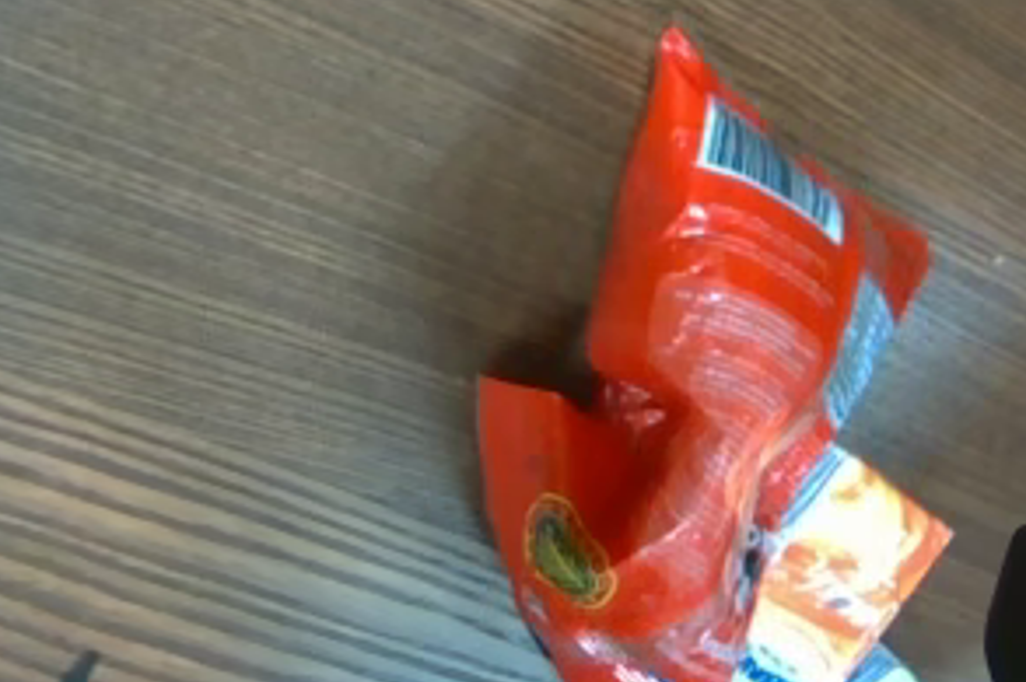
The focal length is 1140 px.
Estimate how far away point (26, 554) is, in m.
0.259
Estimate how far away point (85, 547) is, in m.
0.262
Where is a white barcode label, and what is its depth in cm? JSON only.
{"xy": [740, 152], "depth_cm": 24.9}
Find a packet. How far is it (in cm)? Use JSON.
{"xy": [761, 264], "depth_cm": 24.3}
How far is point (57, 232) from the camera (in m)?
0.244
